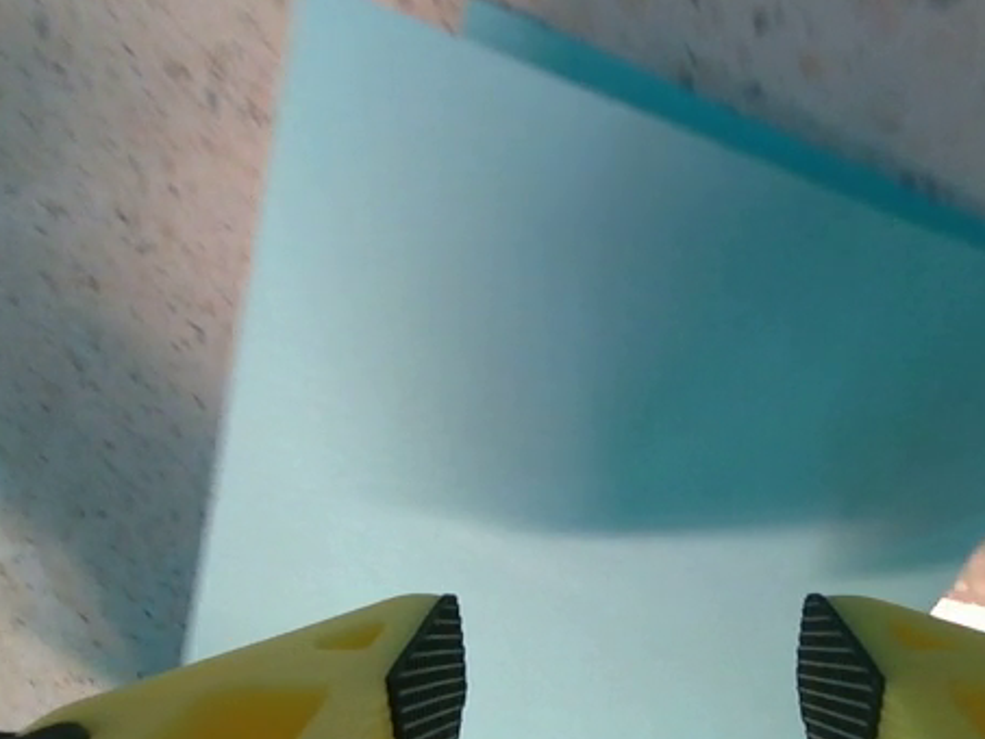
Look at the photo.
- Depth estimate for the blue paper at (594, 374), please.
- 103 mm
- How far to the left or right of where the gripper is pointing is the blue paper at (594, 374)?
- left: 4 mm
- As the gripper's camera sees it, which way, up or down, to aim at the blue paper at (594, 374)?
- up
